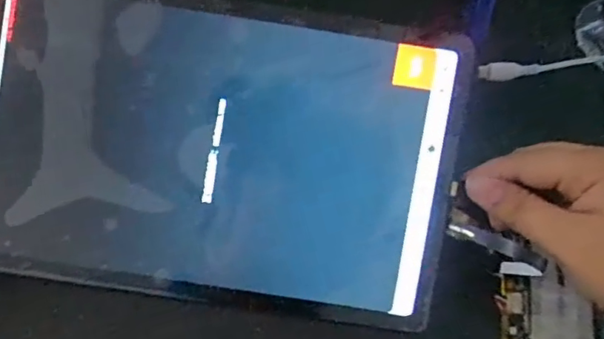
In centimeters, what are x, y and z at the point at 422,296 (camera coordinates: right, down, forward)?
(6.0, 6.5, 29.0)

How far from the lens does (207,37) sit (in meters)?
0.259

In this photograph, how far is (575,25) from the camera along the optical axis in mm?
388

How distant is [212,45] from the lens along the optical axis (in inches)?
10.25

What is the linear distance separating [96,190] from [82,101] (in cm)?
4.5

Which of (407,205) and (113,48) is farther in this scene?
(407,205)

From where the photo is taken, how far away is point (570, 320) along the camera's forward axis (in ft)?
1.041

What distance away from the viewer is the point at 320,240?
0.933ft

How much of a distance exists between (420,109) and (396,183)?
0.127 feet

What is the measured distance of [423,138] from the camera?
283 mm

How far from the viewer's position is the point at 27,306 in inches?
10.83

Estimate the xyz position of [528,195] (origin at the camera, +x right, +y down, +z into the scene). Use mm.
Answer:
(107, 12, 278)

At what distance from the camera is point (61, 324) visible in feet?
0.908

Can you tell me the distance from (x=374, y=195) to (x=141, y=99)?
12.8 cm

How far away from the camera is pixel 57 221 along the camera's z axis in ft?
0.850

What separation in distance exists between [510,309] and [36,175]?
0.262 metres

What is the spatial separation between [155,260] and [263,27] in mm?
129

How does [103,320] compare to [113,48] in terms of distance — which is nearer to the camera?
[113,48]

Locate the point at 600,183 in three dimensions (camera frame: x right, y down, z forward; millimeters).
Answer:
(129, 6, 259)

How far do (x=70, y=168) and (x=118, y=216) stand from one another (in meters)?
0.034
